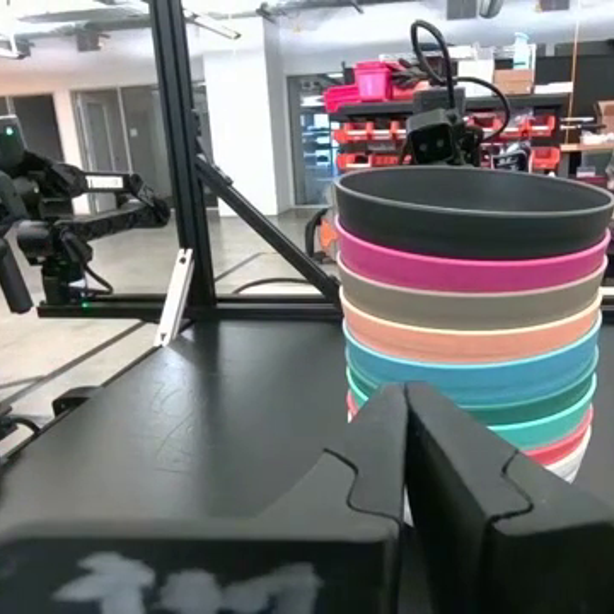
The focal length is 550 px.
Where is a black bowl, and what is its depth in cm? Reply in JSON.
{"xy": [536, 227], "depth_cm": 25.1}
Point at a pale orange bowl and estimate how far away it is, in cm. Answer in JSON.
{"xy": [399, 340], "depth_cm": 28.4}
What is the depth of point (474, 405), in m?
0.28
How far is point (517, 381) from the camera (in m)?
0.28
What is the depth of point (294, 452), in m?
0.48
